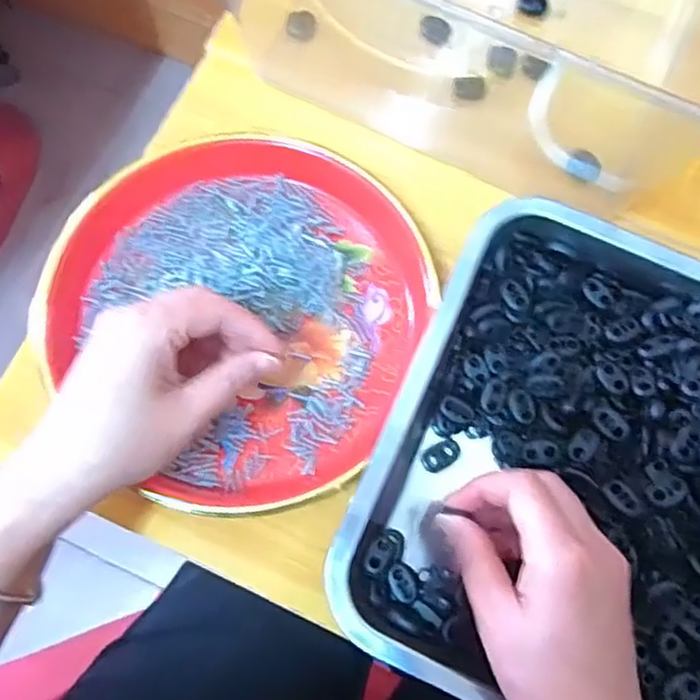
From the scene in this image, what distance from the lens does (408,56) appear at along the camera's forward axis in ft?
1.592

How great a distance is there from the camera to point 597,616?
27.2 cm

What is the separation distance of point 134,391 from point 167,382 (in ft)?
0.063

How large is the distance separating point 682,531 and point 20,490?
1.029 feet

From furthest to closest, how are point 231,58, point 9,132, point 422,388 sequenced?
point 9,132
point 231,58
point 422,388

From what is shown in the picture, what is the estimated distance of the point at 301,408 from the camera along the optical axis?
388mm

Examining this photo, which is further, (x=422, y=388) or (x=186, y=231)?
(x=186, y=231)

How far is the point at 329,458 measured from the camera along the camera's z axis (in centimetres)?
38.2

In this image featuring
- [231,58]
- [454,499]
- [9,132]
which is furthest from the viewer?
[9,132]

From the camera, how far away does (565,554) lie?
0.276m

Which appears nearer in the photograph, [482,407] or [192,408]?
[192,408]

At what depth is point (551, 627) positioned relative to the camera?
27.4cm

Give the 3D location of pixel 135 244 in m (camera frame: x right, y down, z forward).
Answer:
(-0.132, -0.065, 0.413)

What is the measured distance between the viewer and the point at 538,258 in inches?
16.04

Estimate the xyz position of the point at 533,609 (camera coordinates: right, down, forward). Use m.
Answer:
(0.077, 0.109, 0.281)

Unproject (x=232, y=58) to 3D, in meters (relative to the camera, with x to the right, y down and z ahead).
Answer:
(-0.082, -0.202, 0.467)

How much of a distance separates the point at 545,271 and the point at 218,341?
202 mm

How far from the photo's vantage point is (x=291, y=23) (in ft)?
1.554

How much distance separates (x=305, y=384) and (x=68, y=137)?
891 mm

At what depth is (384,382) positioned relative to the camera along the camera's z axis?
39.4cm

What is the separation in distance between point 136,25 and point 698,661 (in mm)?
1061

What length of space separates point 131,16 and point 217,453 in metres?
0.878

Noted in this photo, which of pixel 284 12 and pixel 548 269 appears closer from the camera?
pixel 548 269
